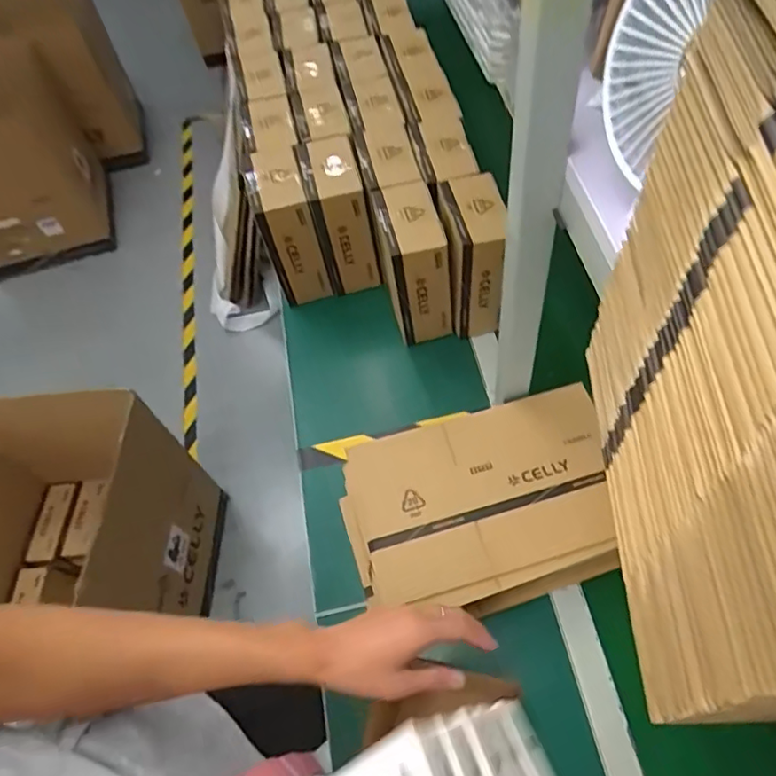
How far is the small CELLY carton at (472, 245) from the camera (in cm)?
90.1
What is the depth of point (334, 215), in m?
0.91
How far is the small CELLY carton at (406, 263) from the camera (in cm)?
89.8
